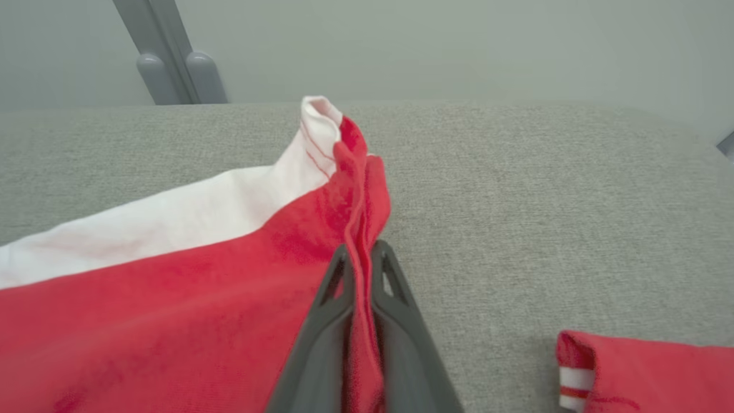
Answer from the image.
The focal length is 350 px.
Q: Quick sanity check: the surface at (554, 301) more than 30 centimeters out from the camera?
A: No.
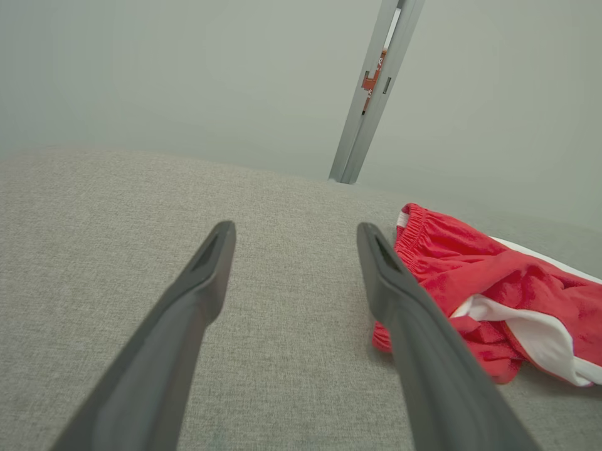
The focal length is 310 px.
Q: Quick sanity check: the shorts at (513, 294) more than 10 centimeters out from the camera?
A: Yes.
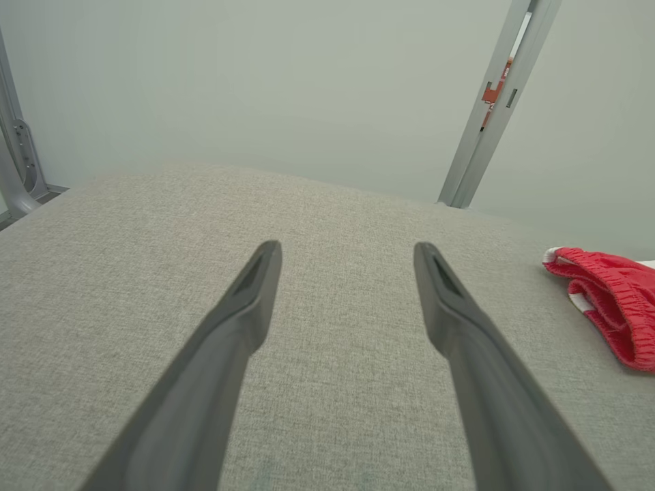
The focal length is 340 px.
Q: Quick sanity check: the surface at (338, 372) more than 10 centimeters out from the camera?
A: Yes.
